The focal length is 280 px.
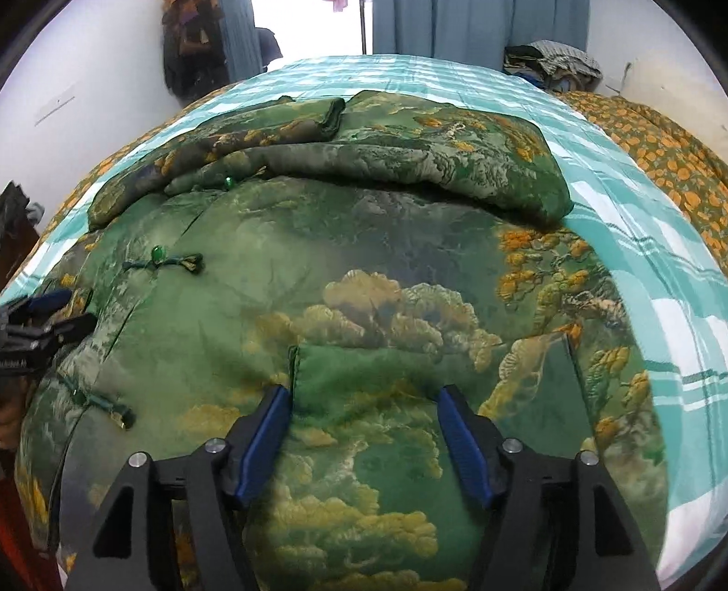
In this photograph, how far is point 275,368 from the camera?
0.103m

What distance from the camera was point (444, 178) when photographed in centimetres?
16.2

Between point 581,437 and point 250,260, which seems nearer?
point 581,437

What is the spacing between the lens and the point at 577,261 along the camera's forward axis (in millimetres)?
133

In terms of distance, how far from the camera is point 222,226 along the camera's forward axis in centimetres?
14.6

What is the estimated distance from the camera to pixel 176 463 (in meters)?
0.060

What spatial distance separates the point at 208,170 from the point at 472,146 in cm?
21.0

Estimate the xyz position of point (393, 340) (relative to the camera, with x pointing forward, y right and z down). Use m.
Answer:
(0.111, 0.012, 0.018)

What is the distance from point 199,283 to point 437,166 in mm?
152

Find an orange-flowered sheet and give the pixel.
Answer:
(665, 151)

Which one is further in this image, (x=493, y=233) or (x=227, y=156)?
(x=227, y=156)

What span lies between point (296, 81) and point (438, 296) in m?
0.825

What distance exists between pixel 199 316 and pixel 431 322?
4.00 inches

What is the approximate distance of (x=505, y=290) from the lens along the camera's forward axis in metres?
0.127

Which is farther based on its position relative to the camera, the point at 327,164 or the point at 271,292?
the point at 327,164

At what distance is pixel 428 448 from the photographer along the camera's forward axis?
3.43 inches

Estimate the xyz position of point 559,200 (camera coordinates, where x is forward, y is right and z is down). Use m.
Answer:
(0.156, 0.137, -0.069)

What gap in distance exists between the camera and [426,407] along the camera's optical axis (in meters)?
0.098
